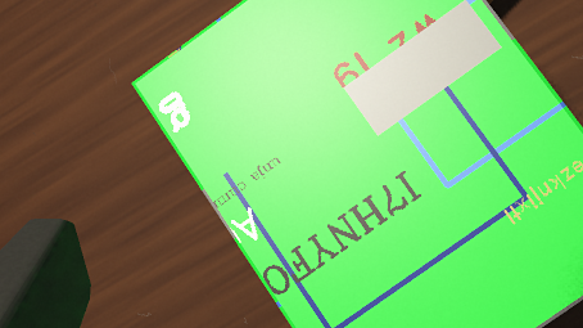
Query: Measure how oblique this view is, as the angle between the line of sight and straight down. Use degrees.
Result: 11 deg
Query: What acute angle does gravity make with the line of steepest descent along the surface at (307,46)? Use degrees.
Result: 90 deg
